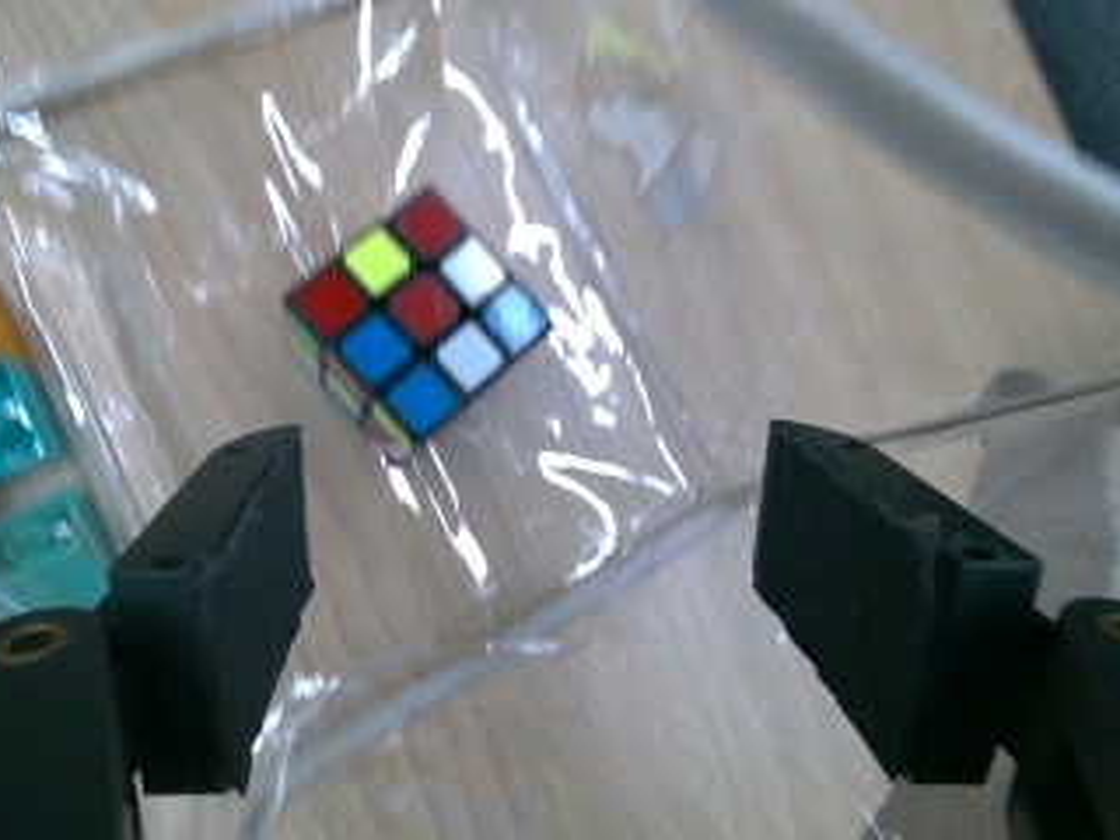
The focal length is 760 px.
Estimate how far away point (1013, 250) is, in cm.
32.8
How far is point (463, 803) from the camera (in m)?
0.253
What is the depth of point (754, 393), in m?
0.295
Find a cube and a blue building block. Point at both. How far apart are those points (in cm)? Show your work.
Cube: pixel (414, 320), depth ≈ 21.5 cm
Blue building block: pixel (43, 551), depth ≈ 21.5 cm
Difference across the image ≈ 12.4 cm
Depth difference = 21.5 − 21.5 = 0.0 cm
Straight-line distance = √(difference across the image² + depth difference²) = √(12.4² + 0.0²) = 12.4 cm
